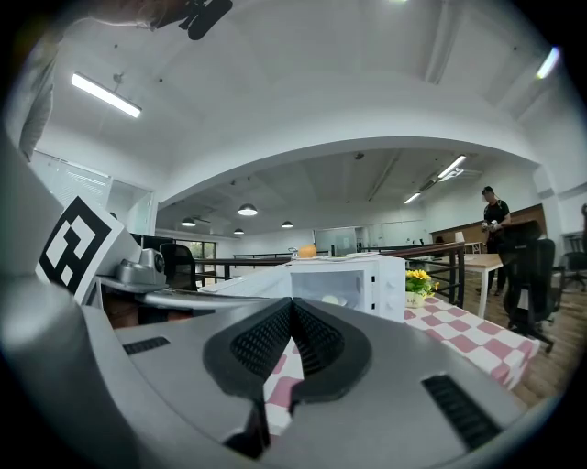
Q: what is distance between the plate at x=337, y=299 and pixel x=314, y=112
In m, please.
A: 2.00
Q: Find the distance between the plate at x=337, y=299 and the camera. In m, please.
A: 0.59
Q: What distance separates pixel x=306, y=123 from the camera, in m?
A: 1.41
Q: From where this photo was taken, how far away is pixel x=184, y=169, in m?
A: 2.05
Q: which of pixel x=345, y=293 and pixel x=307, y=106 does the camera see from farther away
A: pixel x=307, y=106
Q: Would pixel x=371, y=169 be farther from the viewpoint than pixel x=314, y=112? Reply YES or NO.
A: YES
